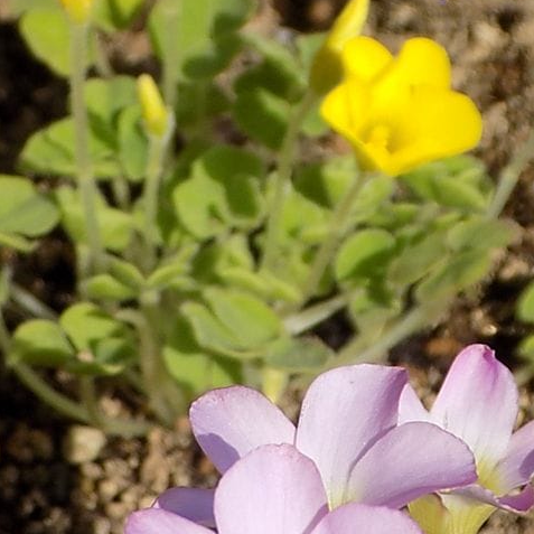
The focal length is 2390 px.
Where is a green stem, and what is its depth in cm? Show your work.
Position in the image: (84, 150)
Endpoints: (76, 21), (90, 277)
Size in pixels = √((90 − 76)² + (277 − 21)²) = 256 px
True size ≈ 3.5 cm
Distance from the camera = focal length × true size ÷ size in pixels = 2390 × 3.5 ÷ 256 = 32.7 cm
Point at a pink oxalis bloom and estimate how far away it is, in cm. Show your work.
Position in the image: (331, 439)
Endpoints: (195, 433), (471, 452)
Size in pixels = √((471 − 195)² + (452 − 433)²) = 277 px
True size ≈ 2.8 cm
Distance from the camera = focal length × true size ÷ size in pixels = 2390 × 2.8 ÷ 277 = 24.2 cm
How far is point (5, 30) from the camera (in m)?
0.434
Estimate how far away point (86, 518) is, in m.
0.362
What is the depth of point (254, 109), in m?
0.352
